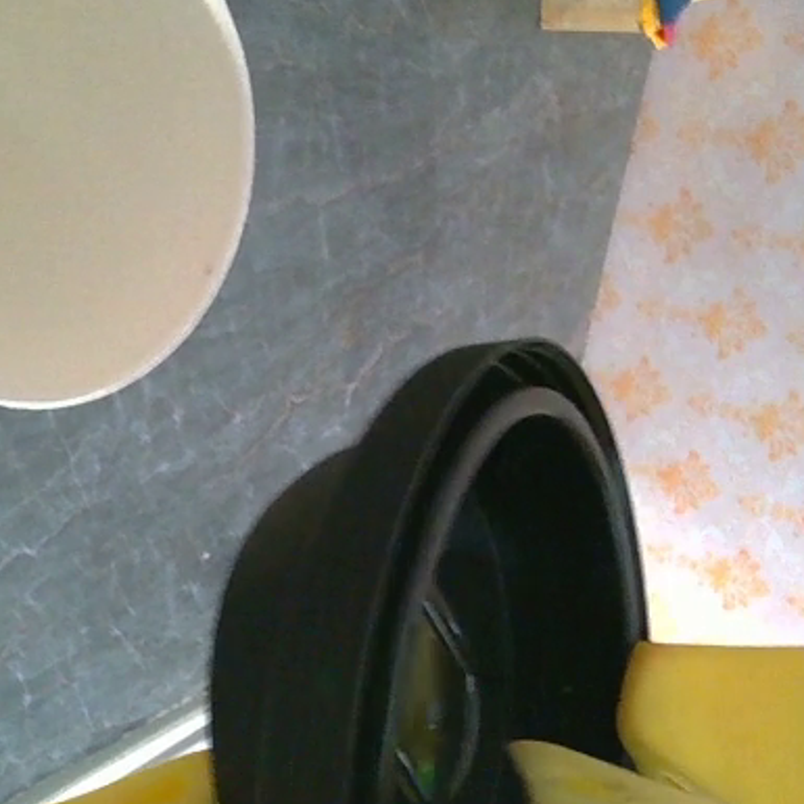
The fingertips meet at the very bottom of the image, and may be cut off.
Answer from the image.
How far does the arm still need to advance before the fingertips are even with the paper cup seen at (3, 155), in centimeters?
13.5 centimeters
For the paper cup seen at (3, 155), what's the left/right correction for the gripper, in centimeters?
8.9 centimeters left
